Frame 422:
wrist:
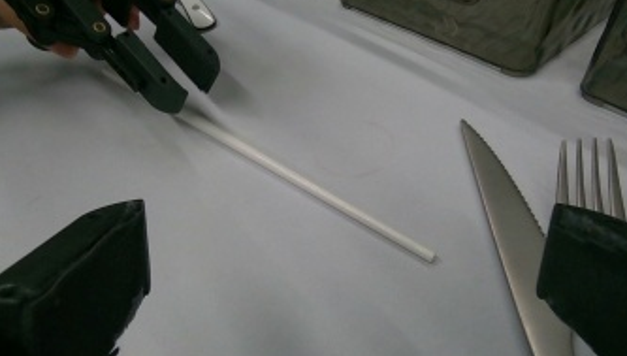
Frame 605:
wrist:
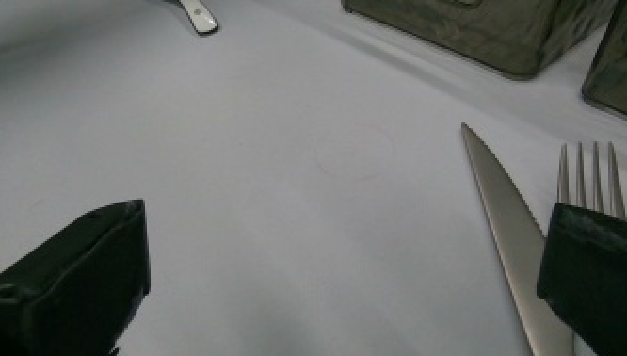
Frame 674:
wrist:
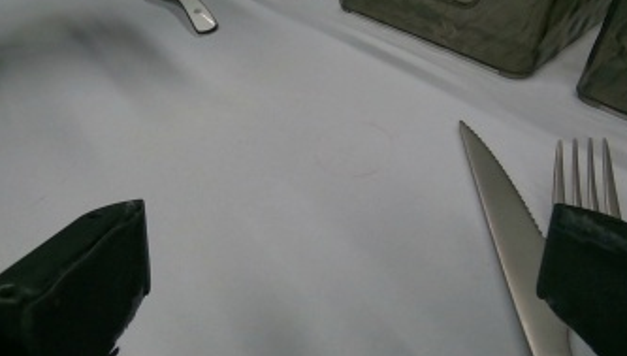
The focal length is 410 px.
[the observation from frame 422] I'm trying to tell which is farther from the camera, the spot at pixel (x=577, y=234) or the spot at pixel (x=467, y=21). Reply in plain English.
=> The spot at pixel (x=467, y=21) is further.
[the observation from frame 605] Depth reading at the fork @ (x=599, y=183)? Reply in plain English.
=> I'd say 17.2 cm.
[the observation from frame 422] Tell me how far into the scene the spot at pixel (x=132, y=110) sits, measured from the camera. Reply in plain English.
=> 25.5 cm, roughly.
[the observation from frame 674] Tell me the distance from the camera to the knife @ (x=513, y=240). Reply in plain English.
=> Depth: 16.2 cm.
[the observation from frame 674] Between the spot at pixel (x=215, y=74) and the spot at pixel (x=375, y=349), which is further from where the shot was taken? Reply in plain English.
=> The spot at pixel (x=215, y=74) is the farther one.
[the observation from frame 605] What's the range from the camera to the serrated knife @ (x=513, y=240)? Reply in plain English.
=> 16.1 cm or so.
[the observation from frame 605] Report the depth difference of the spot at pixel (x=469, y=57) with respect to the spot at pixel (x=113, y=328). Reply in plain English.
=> 16.7 cm, approximately.
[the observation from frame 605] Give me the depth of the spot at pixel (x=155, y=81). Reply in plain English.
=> 27.6 cm, roughly.
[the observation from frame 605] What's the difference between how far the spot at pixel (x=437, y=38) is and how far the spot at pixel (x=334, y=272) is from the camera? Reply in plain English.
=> My estimate is 8.3 cm.
